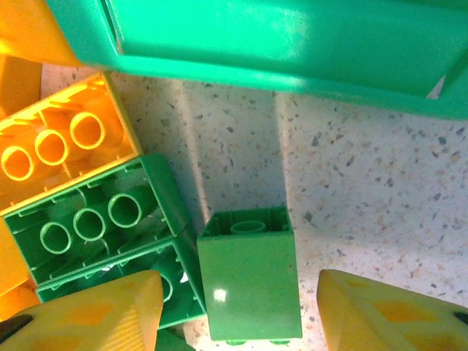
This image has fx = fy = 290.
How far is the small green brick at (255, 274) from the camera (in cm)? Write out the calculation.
Real span: about 3.1 cm
Edges: (202, 280), (297, 271)
Span in the image = sqrt((297 - 202)^2 + (280 - 271)^2) = 95 px
Depth = focal length * real span / span in the image = 290 * 3.1 / 95 = 9.5 cm
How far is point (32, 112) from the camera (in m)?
0.10
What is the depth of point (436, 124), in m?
0.11
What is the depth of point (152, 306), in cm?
8.3
